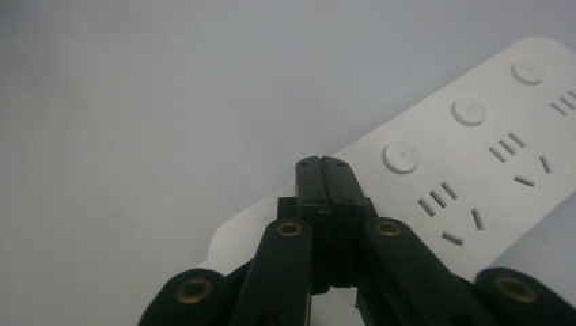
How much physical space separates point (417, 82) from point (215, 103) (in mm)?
123

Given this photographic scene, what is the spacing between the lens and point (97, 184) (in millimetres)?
150

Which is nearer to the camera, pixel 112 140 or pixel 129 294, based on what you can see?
pixel 129 294

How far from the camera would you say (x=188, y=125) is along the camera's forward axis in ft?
0.542

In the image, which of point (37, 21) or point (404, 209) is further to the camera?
point (37, 21)

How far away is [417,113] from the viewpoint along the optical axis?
0.437 feet

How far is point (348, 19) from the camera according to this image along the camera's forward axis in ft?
0.665

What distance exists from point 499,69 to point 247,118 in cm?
13.0

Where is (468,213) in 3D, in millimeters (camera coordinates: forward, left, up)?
(113, -69, -20)

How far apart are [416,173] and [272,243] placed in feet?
0.262

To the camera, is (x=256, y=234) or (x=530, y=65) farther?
(x=530, y=65)

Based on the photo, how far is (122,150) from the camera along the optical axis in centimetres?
15.8

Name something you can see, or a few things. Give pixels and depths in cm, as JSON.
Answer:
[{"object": "strip", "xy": [476, 169], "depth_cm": 12.1}]

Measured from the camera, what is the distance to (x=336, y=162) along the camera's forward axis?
0.095 m

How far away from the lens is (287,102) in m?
0.173

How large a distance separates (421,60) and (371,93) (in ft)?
0.145

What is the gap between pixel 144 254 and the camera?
135mm

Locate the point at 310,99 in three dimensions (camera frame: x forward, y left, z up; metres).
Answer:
(0.174, -0.013, 0.037)
